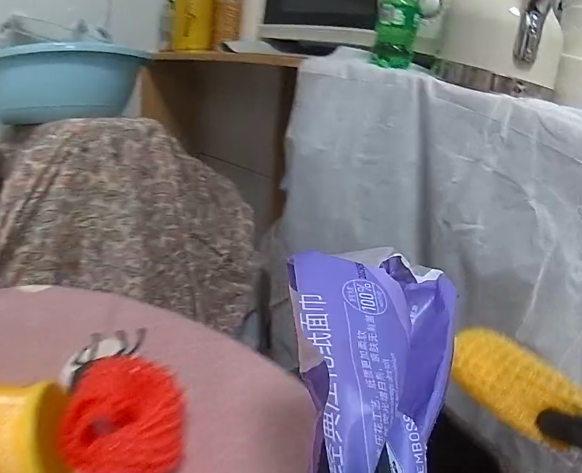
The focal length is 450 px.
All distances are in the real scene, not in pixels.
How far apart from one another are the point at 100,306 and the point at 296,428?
23.2 centimetres

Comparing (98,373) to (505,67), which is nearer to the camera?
(98,373)

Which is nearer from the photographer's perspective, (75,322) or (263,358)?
(263,358)

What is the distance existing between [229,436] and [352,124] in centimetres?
48.2

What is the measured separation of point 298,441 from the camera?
0.271 m

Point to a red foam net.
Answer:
(124, 418)

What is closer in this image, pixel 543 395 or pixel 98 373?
pixel 543 395

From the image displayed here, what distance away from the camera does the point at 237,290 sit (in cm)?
100.1

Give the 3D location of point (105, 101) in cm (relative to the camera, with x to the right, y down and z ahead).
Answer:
(-34.0, -26.0, 74.7)

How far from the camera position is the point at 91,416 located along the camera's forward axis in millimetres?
224

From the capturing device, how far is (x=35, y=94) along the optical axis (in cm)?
65.9

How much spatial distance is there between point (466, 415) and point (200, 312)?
595mm

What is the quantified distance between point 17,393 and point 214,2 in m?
1.010

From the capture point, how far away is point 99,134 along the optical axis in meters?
0.684

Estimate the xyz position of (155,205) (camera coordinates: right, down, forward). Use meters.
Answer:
(-0.247, -0.063, 0.795)

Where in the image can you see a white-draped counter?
(534, 227)

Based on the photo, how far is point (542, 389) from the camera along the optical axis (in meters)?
0.222

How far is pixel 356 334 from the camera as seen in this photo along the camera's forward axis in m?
0.121

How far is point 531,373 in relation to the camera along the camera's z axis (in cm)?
23.3

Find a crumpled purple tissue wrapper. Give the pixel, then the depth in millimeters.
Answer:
(371, 357), 116 millimeters
